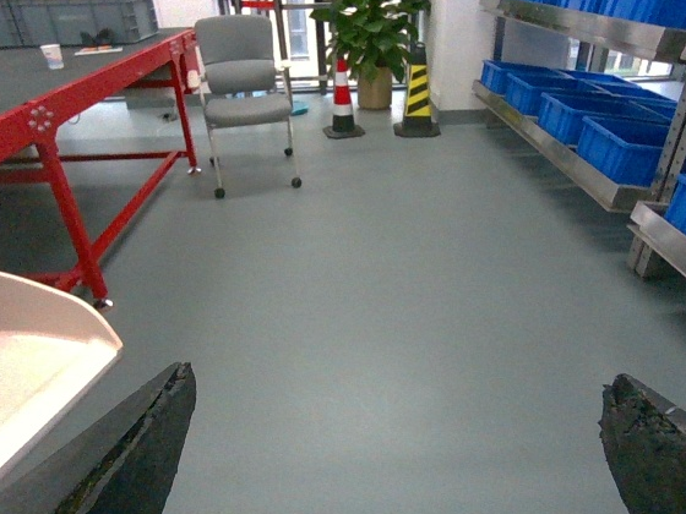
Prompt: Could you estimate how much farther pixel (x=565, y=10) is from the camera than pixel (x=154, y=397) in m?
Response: about 2.07 meters

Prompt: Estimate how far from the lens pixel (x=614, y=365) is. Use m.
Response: about 1.56 meters

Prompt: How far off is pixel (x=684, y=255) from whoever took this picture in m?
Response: about 1.50 meters

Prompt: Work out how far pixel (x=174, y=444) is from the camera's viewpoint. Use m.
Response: about 0.09 meters

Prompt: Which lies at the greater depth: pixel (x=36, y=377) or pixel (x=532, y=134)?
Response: pixel (x=532, y=134)

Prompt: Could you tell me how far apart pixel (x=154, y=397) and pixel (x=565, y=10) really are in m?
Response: about 2.57 meters

